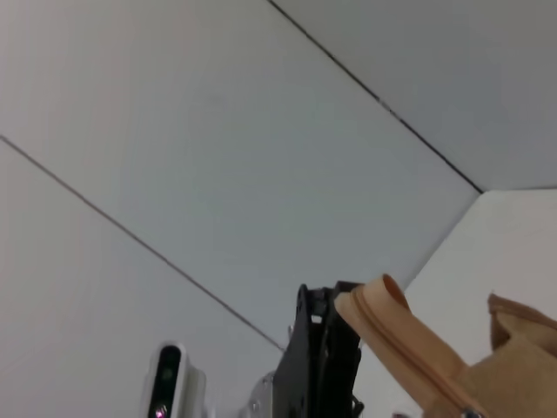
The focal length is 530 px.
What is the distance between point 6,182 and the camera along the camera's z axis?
2.401 ft

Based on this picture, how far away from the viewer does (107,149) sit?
760 millimetres

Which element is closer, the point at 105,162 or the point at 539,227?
the point at 539,227

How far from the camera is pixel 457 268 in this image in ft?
2.506

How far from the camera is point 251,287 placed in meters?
0.807

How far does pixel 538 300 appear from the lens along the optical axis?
0.583 metres

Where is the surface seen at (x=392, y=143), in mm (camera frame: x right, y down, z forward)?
(175, -108, 852)

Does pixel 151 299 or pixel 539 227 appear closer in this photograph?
pixel 539 227

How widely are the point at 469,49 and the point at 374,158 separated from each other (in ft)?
0.865

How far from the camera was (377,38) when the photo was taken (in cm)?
73.5

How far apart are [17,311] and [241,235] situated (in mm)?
327

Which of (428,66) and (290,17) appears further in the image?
(290,17)

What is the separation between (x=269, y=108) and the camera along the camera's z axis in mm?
809

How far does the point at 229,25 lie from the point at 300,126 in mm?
184

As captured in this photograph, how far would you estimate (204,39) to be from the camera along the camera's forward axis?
30.97 inches

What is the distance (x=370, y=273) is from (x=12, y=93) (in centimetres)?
58.6

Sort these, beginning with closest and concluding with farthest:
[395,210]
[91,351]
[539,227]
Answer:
[539,227] → [91,351] → [395,210]

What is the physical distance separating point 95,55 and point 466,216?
614 mm

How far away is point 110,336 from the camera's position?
76.4cm

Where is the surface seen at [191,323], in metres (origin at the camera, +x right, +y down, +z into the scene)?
(-0.138, 0.169, 0.788)

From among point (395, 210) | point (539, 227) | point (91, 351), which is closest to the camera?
point (539, 227)

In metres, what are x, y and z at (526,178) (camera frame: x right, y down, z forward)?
(0.337, -0.045, 0.739)

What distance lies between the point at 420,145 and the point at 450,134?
7.5cm
